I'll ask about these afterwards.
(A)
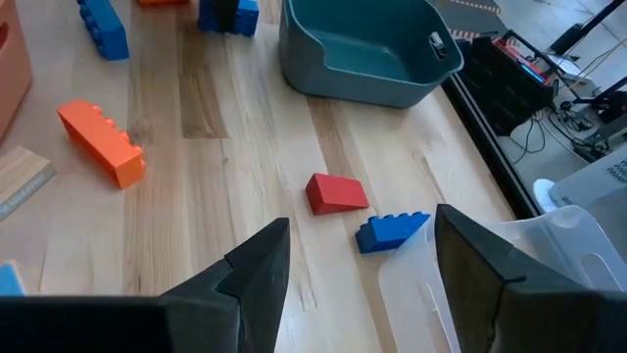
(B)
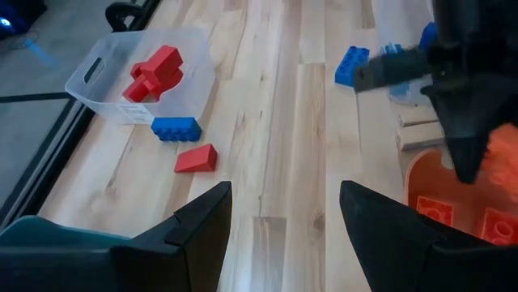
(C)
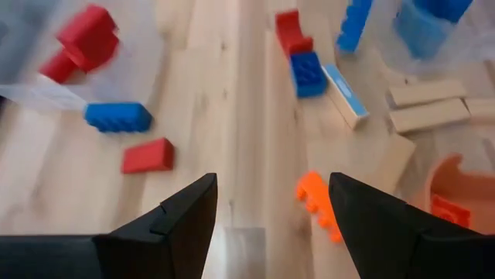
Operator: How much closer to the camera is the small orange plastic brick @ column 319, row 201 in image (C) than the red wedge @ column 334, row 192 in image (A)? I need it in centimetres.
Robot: 6.6 cm
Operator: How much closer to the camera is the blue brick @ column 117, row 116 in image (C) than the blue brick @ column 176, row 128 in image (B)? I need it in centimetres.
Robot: 9.8 cm
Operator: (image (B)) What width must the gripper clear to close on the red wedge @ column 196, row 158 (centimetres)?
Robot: roughly 3.3 cm
